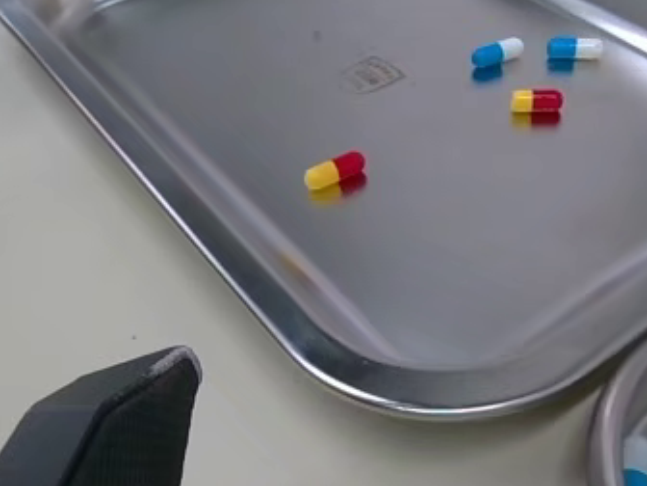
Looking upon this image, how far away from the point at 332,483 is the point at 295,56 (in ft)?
0.616

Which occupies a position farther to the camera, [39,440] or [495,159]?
[495,159]

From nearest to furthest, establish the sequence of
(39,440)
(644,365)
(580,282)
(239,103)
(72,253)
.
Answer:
1. (39,440)
2. (644,365)
3. (580,282)
4. (72,253)
5. (239,103)

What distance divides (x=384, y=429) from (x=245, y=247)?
5.9 centimetres

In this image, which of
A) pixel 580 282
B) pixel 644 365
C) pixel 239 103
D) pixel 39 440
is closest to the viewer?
pixel 39 440

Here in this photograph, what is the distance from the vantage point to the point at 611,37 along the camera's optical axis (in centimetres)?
28.5

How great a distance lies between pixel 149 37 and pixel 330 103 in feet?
0.324

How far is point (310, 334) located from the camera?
0.172 meters

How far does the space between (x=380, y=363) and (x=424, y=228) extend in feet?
0.236

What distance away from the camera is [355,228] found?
22.9 cm

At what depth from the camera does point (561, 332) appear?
160 mm

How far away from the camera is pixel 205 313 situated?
214 millimetres

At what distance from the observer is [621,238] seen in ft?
0.687

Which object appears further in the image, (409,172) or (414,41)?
(414,41)

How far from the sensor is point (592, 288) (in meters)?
0.198

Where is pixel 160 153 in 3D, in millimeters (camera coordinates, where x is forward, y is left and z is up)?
(236, 48, 26)

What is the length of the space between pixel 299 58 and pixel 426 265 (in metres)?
0.126

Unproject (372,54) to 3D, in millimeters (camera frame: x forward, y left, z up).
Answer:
(299, -20, 72)

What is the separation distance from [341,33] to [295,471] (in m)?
0.197

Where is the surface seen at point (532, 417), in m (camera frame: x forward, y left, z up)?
(0.170, -0.049, -0.041)

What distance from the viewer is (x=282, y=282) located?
0.187m

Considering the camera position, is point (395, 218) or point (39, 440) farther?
point (395, 218)

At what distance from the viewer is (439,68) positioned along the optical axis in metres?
0.286
